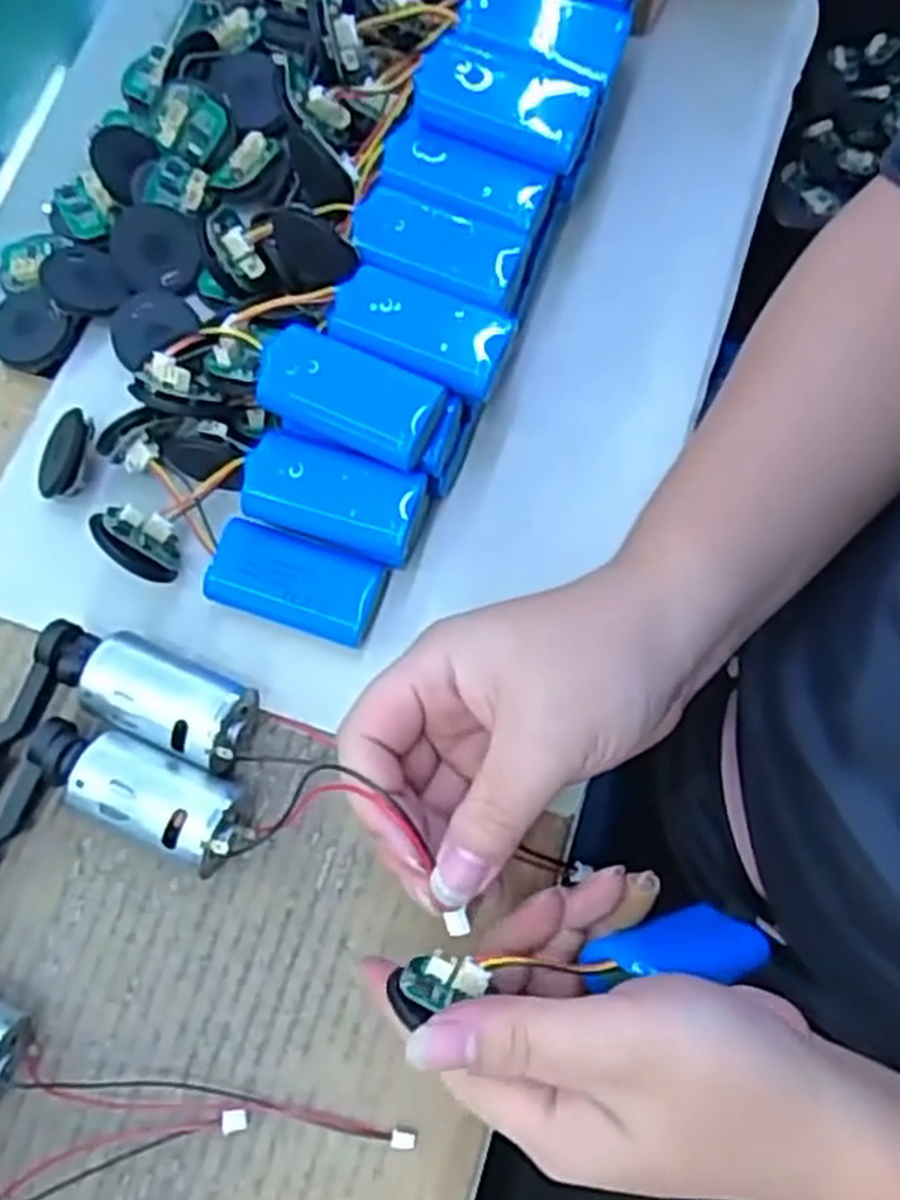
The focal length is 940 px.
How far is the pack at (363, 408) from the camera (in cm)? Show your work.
Edges: (259, 361), (437, 432)
Physical size ~ 7.4 cm
Size in the image = sqrt((437 - 259)**2 + (432 - 361)**2) = 192 px
Depth = focal length * physical size / size in the image = 940 * 7.4 / 192 = 36.2 cm
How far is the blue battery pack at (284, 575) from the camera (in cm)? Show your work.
Edges: (213, 556), (377, 613)
Physical size ~ 7.1 cm
Size in the image = sqrt((377 - 213)**2 + (613 - 556)**2) = 174 px
Depth = focal length * physical size / size in the image = 940 * 7.1 / 174 = 38.4 cm
